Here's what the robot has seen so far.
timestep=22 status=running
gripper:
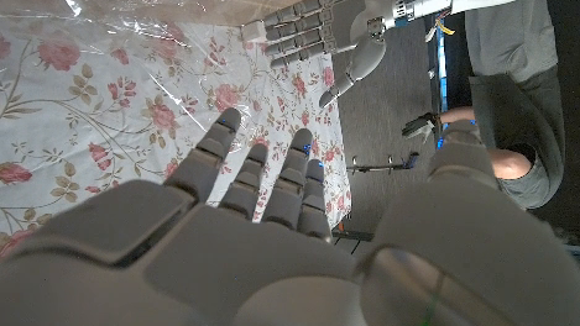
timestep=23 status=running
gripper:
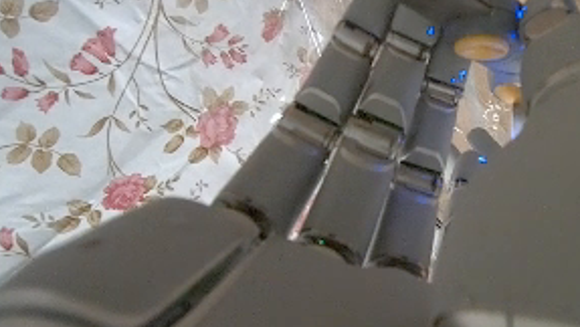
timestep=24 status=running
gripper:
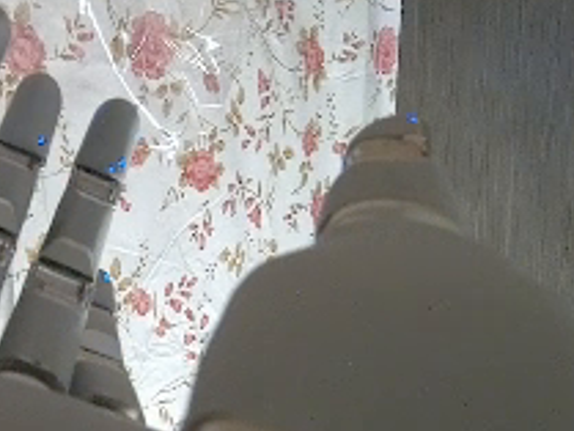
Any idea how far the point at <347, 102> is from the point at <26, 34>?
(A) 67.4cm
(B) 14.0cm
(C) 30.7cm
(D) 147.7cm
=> (A) 67.4cm
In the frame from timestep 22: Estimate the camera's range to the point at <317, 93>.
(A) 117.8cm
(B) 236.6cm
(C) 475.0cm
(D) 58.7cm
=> (A) 117.8cm
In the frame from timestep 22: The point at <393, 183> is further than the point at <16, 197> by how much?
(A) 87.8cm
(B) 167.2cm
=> (B) 167.2cm
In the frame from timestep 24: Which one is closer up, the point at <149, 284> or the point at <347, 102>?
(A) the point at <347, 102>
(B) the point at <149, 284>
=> (B) the point at <149, 284>
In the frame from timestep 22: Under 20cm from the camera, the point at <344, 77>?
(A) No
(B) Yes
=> (A) No
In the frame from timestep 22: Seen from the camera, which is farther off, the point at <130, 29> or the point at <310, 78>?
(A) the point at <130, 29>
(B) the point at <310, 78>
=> (B) the point at <310, 78>
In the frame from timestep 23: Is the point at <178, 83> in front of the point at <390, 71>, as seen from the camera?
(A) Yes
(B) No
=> (B) No
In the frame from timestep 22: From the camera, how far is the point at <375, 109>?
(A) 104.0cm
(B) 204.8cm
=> (B) 204.8cm
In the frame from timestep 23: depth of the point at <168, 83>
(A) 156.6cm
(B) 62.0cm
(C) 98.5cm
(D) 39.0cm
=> (B) 62.0cm
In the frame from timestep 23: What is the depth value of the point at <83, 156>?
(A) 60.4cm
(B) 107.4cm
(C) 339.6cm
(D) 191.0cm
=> (A) 60.4cm
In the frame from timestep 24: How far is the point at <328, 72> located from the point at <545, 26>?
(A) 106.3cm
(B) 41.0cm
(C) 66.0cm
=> (A) 106.3cm
